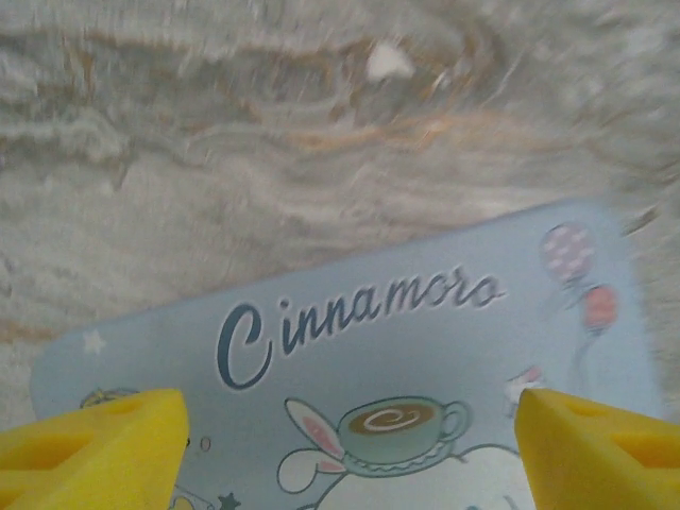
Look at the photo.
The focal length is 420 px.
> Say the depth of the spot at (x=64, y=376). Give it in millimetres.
179
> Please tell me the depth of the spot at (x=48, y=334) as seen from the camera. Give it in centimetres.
17.8
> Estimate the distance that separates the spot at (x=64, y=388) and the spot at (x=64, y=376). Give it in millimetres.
5
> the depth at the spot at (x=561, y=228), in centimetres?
20.1
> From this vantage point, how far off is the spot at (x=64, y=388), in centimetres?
17.9
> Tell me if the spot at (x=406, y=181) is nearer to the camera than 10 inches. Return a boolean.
True
